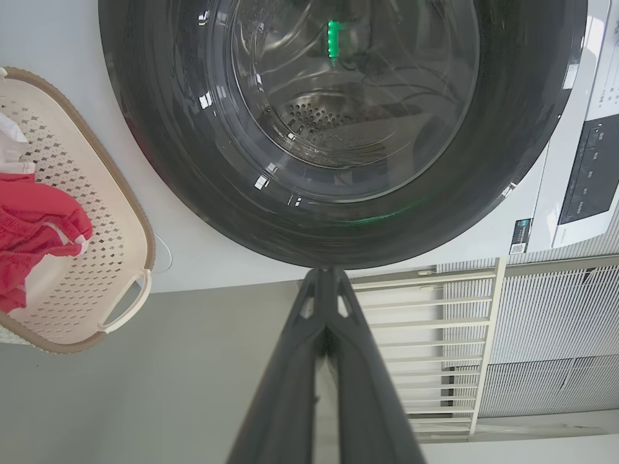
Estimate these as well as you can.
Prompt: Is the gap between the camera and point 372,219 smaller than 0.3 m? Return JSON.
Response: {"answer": false}

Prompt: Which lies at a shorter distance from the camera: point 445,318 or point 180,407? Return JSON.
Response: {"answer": "point 180,407"}

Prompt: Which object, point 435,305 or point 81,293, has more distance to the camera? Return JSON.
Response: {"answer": "point 435,305"}

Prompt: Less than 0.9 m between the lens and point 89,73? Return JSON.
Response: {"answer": true}

